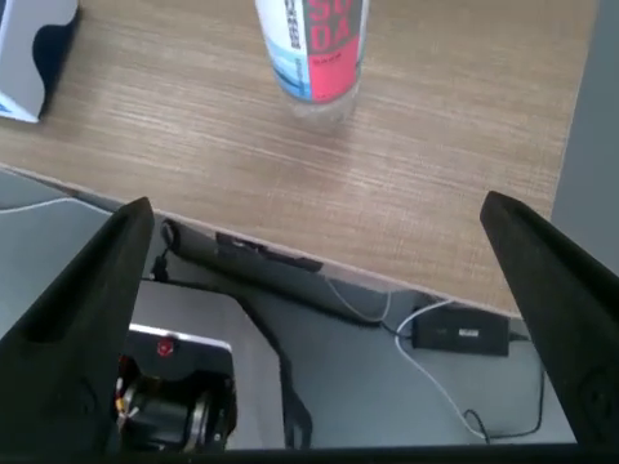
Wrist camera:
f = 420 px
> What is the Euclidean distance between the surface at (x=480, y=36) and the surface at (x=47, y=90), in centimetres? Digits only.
33
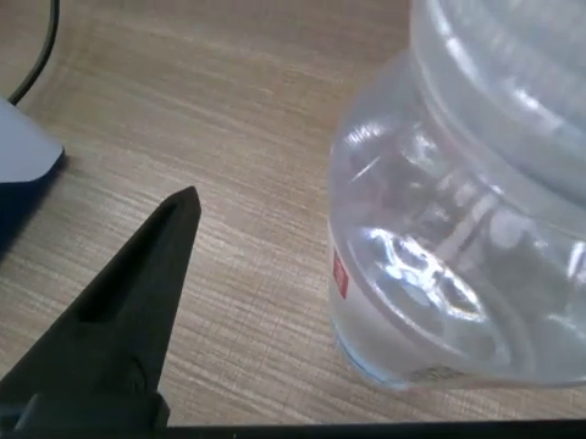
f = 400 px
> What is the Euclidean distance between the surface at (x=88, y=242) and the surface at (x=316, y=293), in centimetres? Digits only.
13
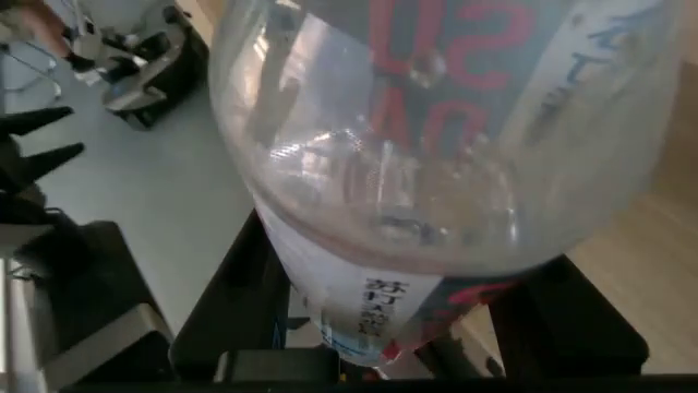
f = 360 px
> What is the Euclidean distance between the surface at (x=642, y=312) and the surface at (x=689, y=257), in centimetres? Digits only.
9
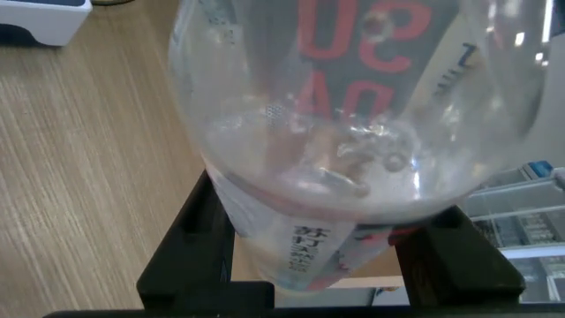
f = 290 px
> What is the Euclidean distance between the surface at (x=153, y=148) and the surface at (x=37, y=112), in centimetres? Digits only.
11
